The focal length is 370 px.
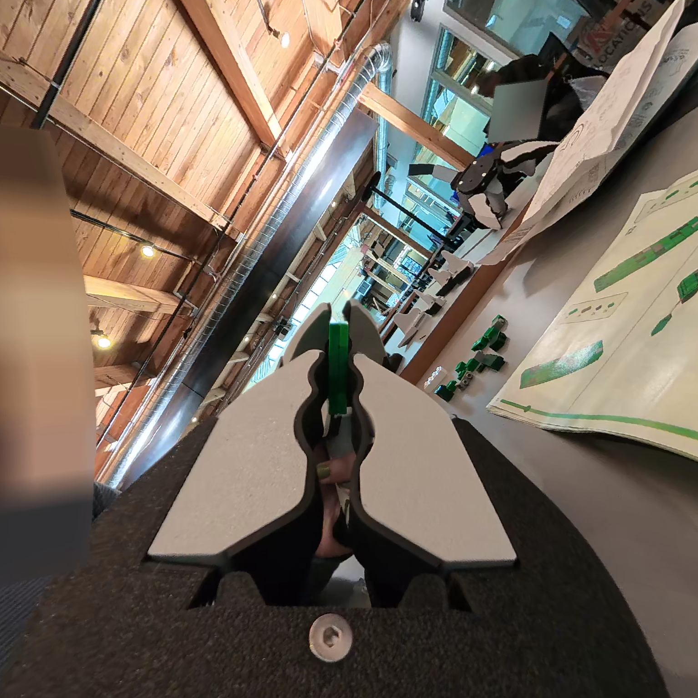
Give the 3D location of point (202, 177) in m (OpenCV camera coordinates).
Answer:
(-1.696, -1.915, 4.365)

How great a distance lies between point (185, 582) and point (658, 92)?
0.499m

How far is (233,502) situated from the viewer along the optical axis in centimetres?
6.9

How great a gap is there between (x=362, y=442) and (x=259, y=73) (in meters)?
5.185

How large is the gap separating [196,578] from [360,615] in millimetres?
28

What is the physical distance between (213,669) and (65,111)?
10.523 feet

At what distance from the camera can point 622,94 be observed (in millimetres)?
357

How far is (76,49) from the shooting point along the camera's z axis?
6.700ft

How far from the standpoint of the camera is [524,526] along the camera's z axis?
66mm

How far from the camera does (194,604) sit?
0.052 metres

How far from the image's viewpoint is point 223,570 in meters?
0.057

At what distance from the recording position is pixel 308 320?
0.663ft

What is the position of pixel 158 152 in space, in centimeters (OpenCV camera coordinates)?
(-180.8, -180.7, 359.2)

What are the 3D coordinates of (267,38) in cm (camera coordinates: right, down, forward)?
(-84.9, -310.8, 406.5)

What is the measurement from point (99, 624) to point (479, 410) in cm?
27.6

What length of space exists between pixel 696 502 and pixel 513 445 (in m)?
0.108

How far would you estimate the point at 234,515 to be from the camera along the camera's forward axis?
2.59 inches

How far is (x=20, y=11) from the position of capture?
7.152 ft
